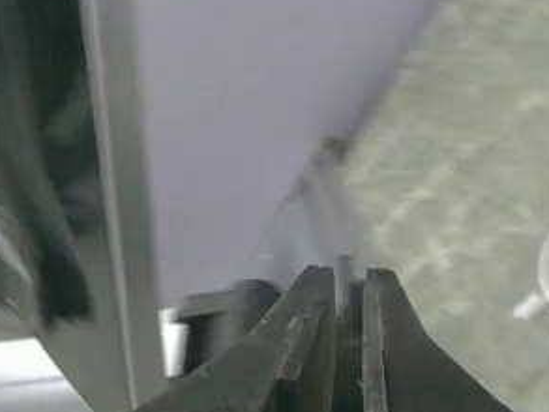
<question>Find the distance between pixel column 368, row 143 and pixel column 439, row 133.
1) 7.8 cm
2) 11.0 cm</question>
<answer>2) 11.0 cm</answer>
<question>Who's closer to the camera, pixel column 199, row 70 or pixel column 398, row 323?
1) pixel column 199, row 70
2) pixel column 398, row 323</question>
<answer>2) pixel column 398, row 323</answer>
<question>Depth of pixel column 368, row 143 from the viewer?
1) 71.5 cm
2) 139.1 cm
3) 36.8 cm
4) 270.3 cm</question>
<answer>1) 71.5 cm</answer>
<question>how far away is pixel column 439, row 133 from the camera in this shot
1) 61.4 cm
2) 93.2 cm</question>
<answer>1) 61.4 cm</answer>
<question>Looking at this photo, what's the depth of pixel column 182, row 216?
1) 37.5 cm
2) 80.2 cm
3) 54.8 cm</question>
<answer>2) 80.2 cm</answer>
<question>At what distance from the camera does pixel column 281, row 143 appear?
1) 77.4 cm
2) 123.9 cm</question>
<answer>1) 77.4 cm</answer>
<question>What depth would a depth sensor at the camera report for pixel column 407, row 347?
1) 5.3 cm
2) 37.3 cm
3) 19.4 cm
4) 10.1 cm</question>
<answer>4) 10.1 cm</answer>
<question>What distance separates pixel column 407, row 347 from pixel column 199, row 70?
1) 63.8 cm
2) 122.8 cm</question>
<answer>1) 63.8 cm</answer>
